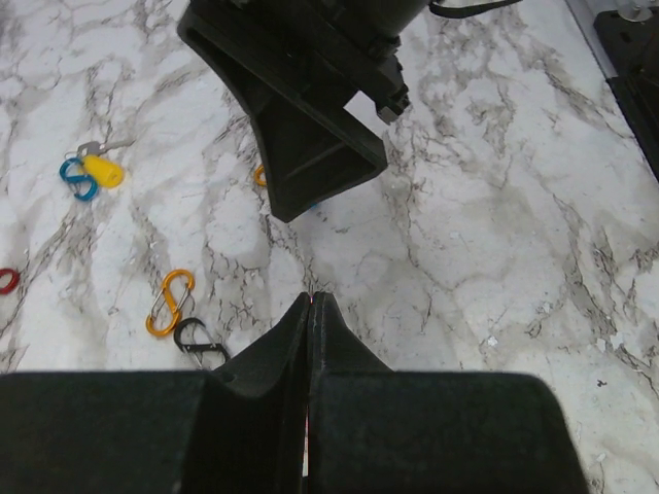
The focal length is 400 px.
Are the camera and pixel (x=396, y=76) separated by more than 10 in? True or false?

False.

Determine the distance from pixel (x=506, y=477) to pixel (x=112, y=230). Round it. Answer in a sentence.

Measured point to point, pixel (x=506, y=477) and pixel (x=112, y=230) are 36 cm apart.

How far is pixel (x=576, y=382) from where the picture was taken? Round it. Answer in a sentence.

In camera coordinates, pixel (x=576, y=382) has a depth of 25 cm.

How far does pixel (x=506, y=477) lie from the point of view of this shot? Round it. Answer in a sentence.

The depth of pixel (x=506, y=477) is 3 cm.

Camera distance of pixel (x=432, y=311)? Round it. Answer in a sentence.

Seen from the camera, pixel (x=432, y=311) lies at a depth of 27 cm.

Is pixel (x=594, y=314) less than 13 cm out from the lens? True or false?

False.

